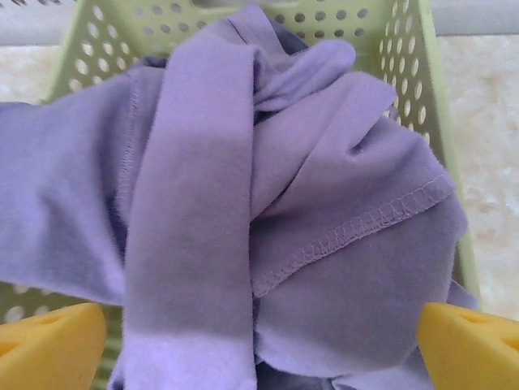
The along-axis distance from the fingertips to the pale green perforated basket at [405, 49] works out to 14.6 cm.
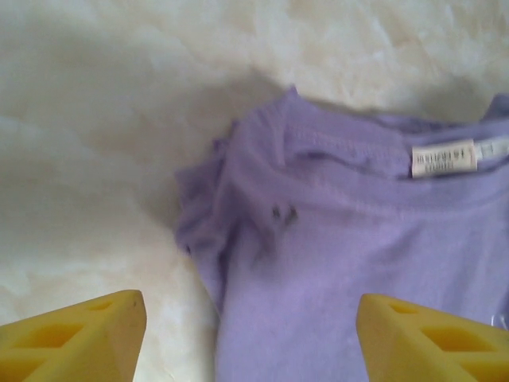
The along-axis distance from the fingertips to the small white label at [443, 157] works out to 10.5 cm.
